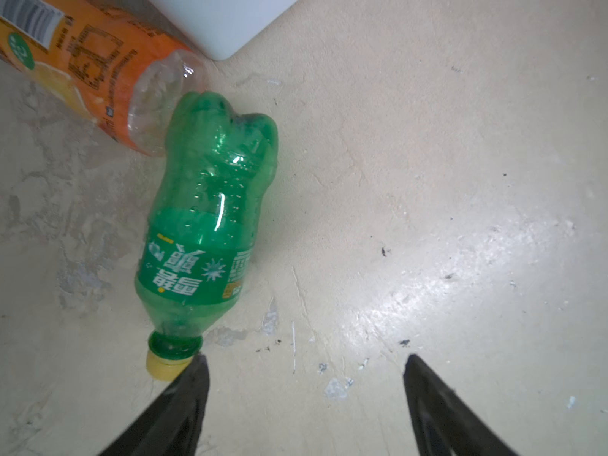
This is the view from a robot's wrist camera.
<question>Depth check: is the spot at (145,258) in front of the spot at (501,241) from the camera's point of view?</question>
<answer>yes</answer>
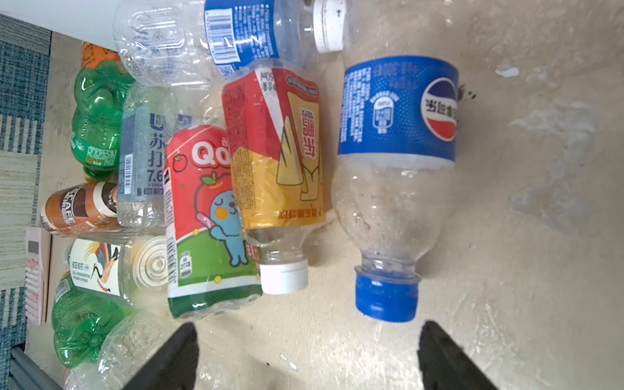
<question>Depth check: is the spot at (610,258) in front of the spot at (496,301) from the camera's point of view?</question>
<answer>yes</answer>
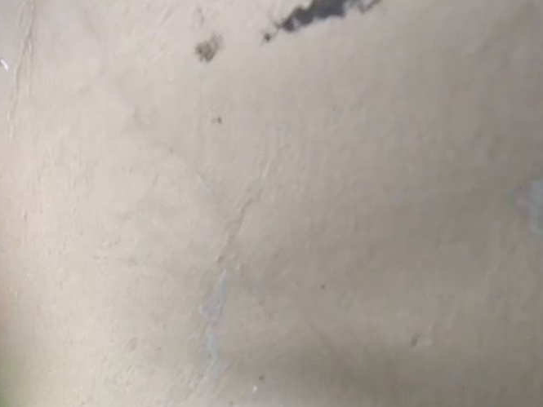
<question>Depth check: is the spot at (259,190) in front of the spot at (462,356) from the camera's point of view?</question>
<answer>no</answer>
